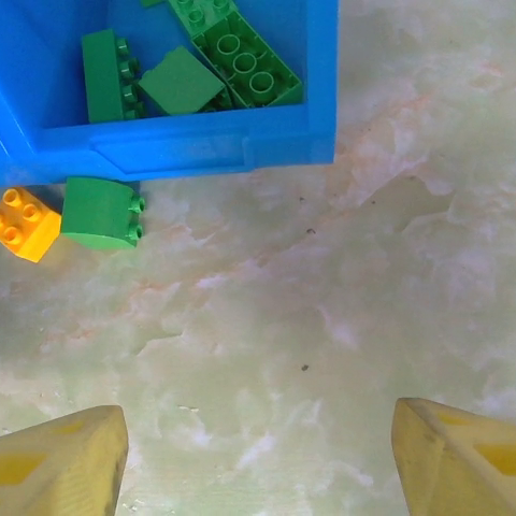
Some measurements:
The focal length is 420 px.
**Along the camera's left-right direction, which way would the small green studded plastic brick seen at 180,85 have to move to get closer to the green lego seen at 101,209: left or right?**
Left

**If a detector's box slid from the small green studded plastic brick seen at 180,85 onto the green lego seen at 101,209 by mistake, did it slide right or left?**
Left

